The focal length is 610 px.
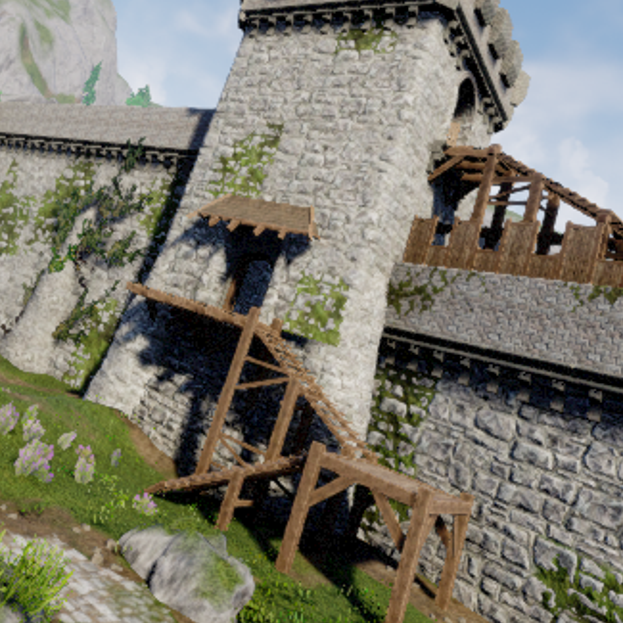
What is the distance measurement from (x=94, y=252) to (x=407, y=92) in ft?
62.7

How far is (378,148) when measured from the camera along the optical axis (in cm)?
2346

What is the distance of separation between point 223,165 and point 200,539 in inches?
669

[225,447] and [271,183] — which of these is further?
[271,183]

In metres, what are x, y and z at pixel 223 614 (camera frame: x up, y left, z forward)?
(-5.71, 1.82, 12.97)

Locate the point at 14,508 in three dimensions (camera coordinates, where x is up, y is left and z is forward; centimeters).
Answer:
(-451, 698, 1448)

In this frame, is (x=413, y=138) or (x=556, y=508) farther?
(x=413, y=138)

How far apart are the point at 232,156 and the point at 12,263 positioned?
61.1ft

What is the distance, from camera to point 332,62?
83.5ft

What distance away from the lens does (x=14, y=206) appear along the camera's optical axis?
38.0 metres

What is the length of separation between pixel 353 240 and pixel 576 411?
866 cm

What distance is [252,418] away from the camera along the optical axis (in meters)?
22.7

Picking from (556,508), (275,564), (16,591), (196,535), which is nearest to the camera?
(16,591)

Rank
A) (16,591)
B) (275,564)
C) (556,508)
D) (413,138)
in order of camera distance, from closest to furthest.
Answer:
(16,591), (275,564), (556,508), (413,138)

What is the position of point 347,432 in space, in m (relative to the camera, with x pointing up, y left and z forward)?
(-3.65, -1.01, 21.04)

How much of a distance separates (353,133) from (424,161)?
326cm

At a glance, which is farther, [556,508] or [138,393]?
[138,393]

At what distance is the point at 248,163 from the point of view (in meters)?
26.1

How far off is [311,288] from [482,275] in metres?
5.93

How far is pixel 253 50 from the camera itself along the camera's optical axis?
27.7m

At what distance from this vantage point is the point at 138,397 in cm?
2563

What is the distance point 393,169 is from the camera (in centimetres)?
2317

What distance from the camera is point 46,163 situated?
37.7m
